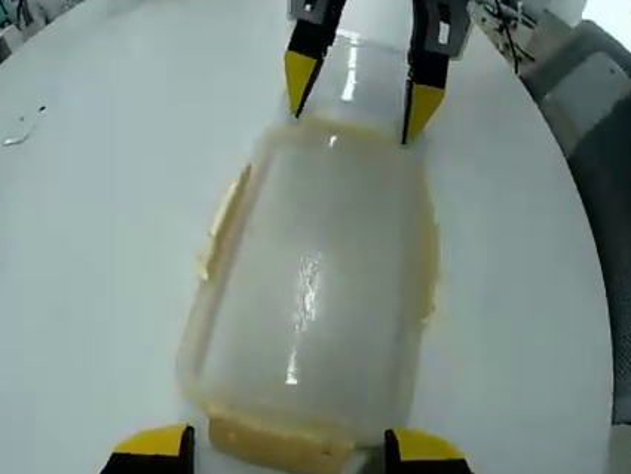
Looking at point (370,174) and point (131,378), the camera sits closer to point (131,378).
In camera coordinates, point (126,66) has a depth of 275 mm.
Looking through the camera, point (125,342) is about 131 mm away.
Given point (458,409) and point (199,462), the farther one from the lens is point (458,409).
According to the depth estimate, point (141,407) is 116 mm from the camera.
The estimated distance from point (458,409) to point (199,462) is 126 mm.
